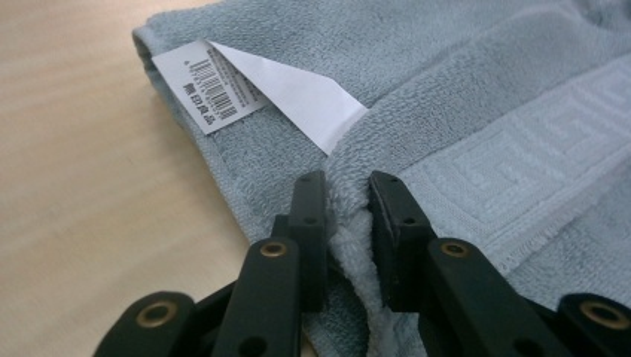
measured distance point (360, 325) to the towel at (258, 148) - 7 centimetres.
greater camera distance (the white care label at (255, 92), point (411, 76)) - Point (411, 76).
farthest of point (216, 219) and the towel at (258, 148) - The towel at (258, 148).
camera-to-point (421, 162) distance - 14 centimetres.
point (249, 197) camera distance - 11 centimetres.
